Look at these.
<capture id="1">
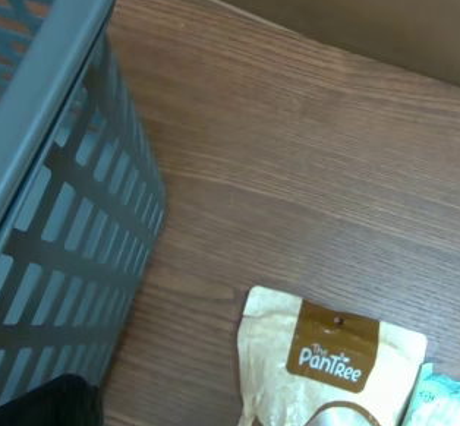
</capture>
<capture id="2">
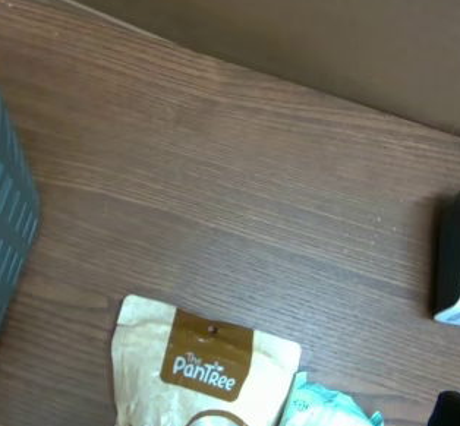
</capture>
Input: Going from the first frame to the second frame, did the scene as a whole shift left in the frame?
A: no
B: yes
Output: B
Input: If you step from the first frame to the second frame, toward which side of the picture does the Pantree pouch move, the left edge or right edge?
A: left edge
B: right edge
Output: A
